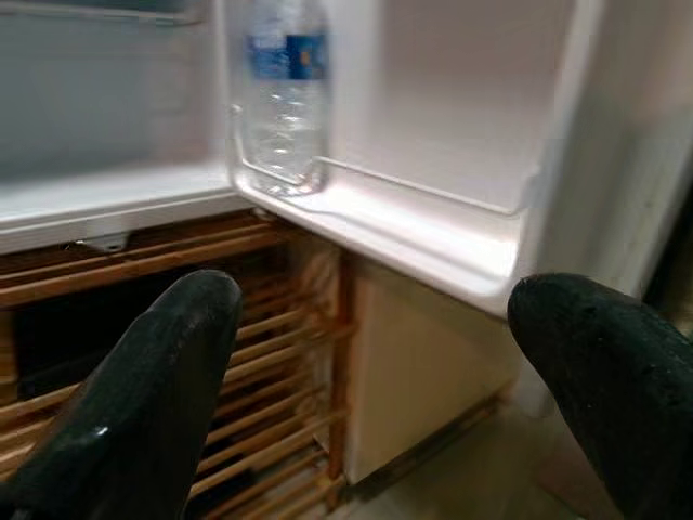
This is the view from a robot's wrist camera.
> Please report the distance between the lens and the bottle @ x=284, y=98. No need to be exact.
About 340 mm.
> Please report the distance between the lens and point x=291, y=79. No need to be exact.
About 335 mm.
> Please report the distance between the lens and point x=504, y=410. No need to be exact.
About 1046 mm.
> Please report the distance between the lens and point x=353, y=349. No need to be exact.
About 698 mm.
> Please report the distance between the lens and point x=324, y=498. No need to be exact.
About 852 mm.
